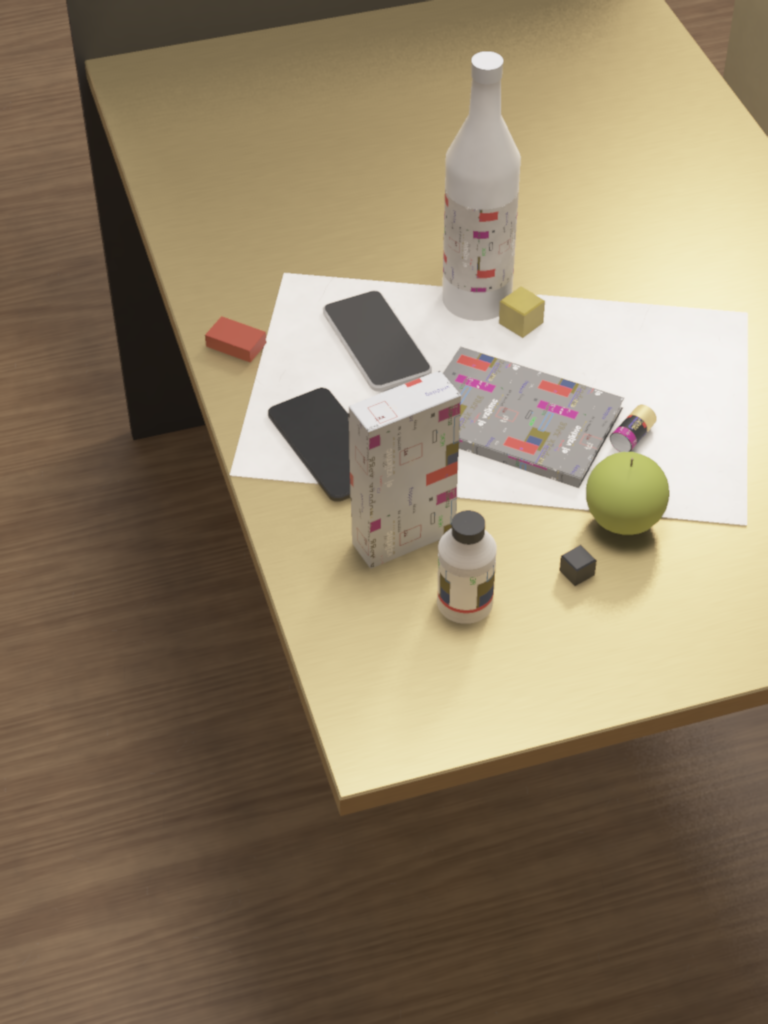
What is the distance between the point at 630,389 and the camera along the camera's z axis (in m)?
1.89

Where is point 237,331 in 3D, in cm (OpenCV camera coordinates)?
(-15.5, -19.1, 192.4)

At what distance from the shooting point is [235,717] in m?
2.44

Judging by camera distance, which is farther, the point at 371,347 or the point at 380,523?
the point at 371,347

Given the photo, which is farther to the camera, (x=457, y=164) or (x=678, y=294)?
(x=678, y=294)

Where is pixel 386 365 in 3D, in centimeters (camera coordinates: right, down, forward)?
(0.3, -15.3, 190.0)

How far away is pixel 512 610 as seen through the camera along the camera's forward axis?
1.69 m

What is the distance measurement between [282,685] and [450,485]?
0.84 m

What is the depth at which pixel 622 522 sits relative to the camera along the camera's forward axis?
170.9cm

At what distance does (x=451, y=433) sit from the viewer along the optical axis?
1.65 m

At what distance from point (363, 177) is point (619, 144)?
0.31 meters

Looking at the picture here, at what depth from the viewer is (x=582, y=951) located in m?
2.20

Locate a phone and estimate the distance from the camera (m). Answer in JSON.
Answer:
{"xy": [376, 340], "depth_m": 1.927}

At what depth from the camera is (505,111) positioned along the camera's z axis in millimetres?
2222

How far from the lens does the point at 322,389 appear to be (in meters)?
1.88

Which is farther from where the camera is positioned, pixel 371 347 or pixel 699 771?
pixel 699 771

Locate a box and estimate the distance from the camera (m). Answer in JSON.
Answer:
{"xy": [404, 467], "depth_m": 1.647}

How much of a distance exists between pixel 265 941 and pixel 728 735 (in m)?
0.67

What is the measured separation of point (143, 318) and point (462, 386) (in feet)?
2.91
